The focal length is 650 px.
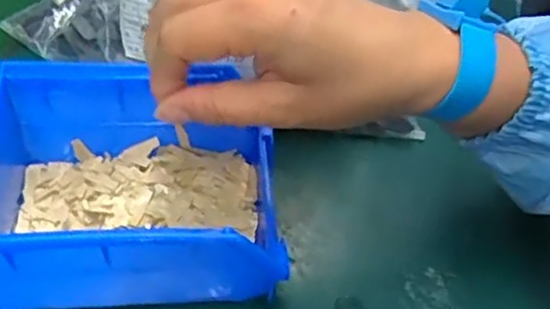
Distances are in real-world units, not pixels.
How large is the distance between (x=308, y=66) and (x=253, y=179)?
0.125m

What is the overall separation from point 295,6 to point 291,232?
154 millimetres

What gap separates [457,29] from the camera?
0.270m

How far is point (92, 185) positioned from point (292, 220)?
109mm

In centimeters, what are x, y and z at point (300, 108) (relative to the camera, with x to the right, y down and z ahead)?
(1.0, -1.8, 25.6)

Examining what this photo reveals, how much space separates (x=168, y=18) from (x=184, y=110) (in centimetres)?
3.9

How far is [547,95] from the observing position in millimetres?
281

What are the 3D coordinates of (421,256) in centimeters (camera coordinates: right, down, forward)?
(8.0, 5.5, 35.5)

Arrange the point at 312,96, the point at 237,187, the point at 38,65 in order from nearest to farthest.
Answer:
the point at 312,96, the point at 38,65, the point at 237,187

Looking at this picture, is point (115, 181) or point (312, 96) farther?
point (115, 181)

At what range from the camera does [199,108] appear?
26.9 centimetres

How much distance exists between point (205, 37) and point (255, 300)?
0.143 metres

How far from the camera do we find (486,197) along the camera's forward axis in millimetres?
384

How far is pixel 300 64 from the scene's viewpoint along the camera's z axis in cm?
24.6

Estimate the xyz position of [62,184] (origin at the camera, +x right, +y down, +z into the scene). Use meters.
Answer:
(-0.113, 0.016, 0.356)

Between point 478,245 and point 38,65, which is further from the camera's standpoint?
point 478,245

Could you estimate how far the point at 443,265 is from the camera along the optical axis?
13.85 inches

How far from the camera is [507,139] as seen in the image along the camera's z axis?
0.294 meters

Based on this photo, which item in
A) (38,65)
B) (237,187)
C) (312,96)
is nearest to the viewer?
(312,96)

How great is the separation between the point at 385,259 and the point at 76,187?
0.170m

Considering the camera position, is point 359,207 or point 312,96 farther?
point 359,207

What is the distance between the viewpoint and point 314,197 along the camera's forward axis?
375 mm

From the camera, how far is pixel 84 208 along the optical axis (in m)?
0.342
